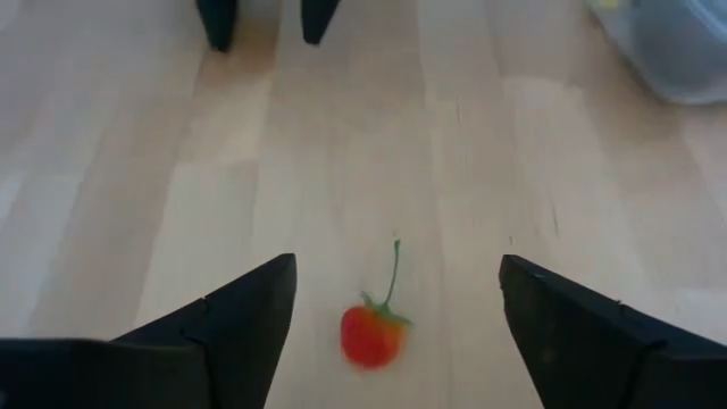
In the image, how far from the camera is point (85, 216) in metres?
0.185

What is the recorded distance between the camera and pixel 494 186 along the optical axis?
0.191m

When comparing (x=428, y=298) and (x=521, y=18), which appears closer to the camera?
(x=428, y=298)

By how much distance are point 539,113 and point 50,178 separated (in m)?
0.272

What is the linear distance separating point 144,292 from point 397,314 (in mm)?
116

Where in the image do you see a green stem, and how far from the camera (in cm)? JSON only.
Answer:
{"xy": [393, 281], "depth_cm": 17.0}

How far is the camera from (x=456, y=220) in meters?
0.183

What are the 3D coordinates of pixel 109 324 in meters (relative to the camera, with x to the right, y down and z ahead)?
(-0.115, 0.052, 0.162)

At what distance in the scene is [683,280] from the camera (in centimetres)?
16.7

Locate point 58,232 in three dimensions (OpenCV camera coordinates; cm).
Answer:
(-15.4, 1.2, 18.2)

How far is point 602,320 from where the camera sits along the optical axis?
0.067 meters

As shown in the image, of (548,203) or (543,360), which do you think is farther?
(548,203)

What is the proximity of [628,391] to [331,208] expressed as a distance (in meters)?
0.143

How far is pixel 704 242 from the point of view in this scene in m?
0.175

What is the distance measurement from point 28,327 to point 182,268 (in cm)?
6.8

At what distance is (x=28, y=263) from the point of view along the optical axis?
0.175 metres

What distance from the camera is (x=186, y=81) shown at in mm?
225

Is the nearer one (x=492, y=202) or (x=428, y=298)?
(x=428, y=298)
